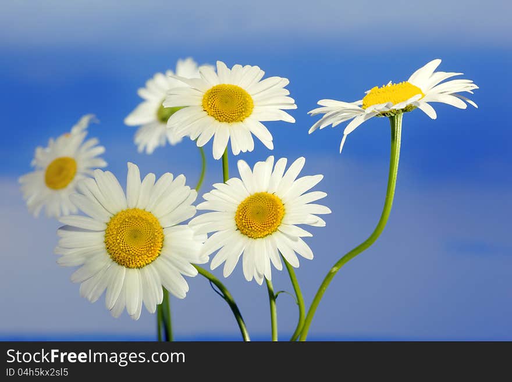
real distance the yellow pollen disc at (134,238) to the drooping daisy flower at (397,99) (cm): 9
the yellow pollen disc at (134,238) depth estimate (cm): 28
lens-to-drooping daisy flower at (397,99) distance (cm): 30
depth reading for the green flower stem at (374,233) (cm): 28
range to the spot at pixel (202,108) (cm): 30
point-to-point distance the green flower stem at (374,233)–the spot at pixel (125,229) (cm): 7
